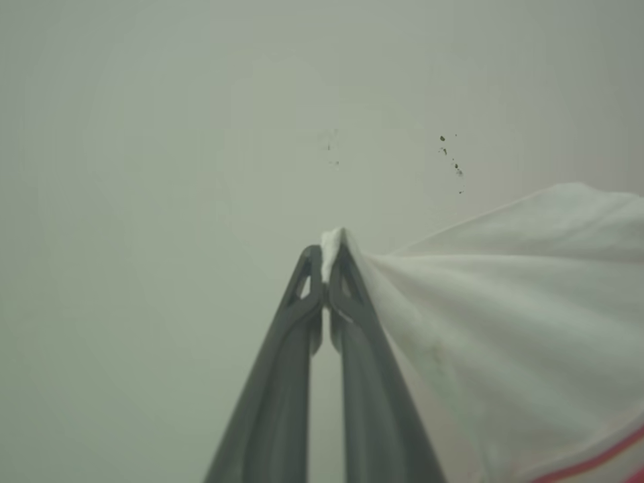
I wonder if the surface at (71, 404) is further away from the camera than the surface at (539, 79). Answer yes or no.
No.

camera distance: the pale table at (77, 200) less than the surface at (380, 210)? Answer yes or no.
No.

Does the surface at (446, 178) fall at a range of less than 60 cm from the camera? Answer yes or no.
Yes.

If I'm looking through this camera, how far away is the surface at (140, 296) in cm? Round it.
28 cm.

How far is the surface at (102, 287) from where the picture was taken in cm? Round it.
29 cm.

